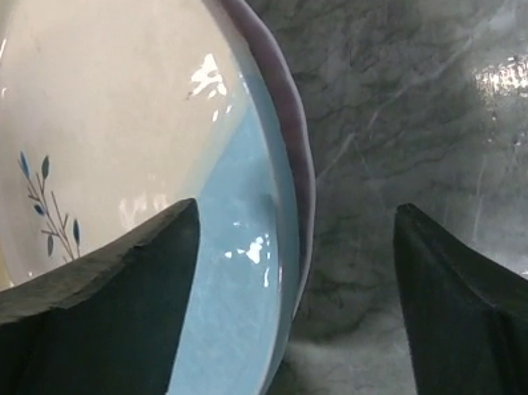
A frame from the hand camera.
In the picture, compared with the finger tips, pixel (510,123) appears higher.
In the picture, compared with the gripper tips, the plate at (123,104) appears higher.
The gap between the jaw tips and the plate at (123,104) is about 0.08 m.
